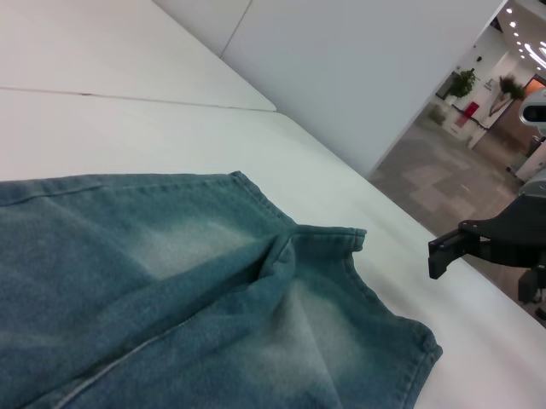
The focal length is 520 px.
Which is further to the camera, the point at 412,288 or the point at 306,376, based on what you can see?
the point at 412,288

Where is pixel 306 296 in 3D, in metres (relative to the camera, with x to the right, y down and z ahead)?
(0.035, 0.080, 0.463)

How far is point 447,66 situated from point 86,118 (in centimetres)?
60.6

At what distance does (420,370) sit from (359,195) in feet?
1.26

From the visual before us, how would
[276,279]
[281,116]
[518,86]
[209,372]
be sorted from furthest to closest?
1. [518,86]
2. [281,116]
3. [276,279]
4. [209,372]

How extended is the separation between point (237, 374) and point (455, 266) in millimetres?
541

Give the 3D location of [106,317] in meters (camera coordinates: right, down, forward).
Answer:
(-0.088, 0.060, 0.285)

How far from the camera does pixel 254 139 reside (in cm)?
75.2

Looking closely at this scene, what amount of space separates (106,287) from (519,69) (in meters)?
5.39

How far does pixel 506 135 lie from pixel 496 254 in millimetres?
5316

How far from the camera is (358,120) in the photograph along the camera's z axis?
944 millimetres

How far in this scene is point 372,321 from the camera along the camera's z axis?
489 millimetres

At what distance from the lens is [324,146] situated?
936 mm

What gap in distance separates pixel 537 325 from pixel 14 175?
728 millimetres

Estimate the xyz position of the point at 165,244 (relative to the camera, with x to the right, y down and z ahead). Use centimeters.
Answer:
(-8.0, 3.0, 41.3)

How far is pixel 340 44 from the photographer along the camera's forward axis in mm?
939

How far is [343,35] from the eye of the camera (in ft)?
3.06

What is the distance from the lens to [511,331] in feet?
2.26

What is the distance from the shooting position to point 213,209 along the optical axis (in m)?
0.51

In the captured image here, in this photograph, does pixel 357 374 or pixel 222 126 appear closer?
pixel 357 374

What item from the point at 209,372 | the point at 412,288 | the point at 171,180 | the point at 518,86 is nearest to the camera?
the point at 209,372

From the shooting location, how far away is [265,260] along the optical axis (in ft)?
1.38

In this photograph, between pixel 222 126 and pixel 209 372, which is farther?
pixel 222 126
